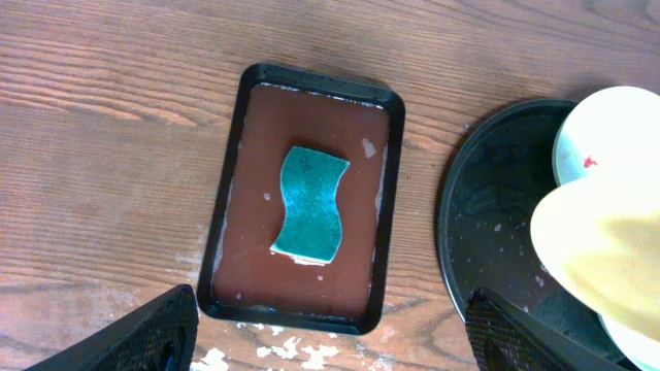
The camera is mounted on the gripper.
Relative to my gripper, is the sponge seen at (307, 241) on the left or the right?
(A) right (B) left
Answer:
B
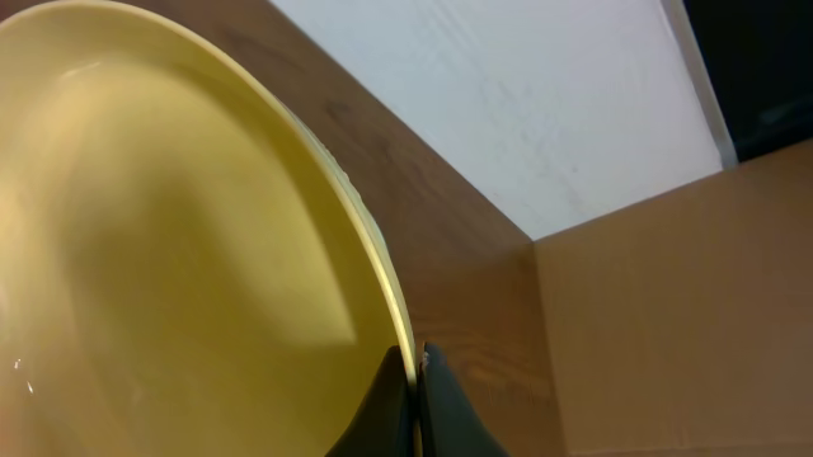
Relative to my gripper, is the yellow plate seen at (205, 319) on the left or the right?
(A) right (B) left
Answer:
B
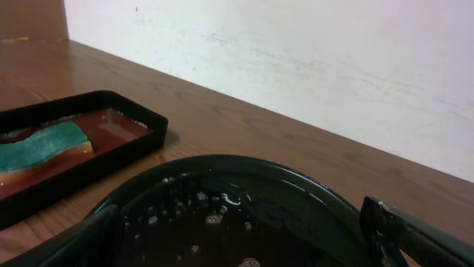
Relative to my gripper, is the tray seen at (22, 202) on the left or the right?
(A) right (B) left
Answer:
B
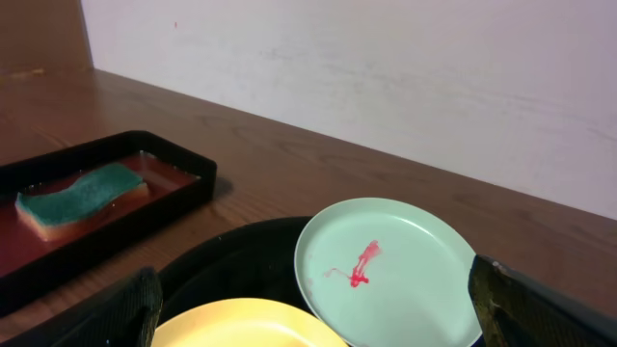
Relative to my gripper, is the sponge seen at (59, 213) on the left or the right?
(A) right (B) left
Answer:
B
